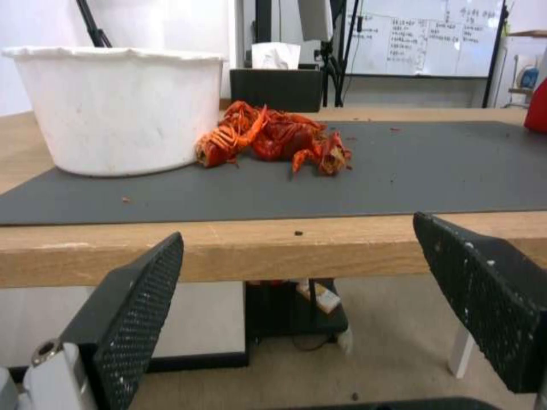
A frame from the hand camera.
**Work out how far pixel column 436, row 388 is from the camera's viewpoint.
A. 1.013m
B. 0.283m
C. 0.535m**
A

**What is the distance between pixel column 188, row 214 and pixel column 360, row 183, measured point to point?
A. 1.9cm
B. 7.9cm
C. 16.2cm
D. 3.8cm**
C

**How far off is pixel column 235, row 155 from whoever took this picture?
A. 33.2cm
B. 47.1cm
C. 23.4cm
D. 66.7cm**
A

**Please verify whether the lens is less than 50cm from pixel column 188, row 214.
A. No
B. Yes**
B

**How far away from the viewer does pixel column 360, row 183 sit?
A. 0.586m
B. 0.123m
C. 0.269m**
C

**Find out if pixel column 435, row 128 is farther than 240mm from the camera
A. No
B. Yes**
B

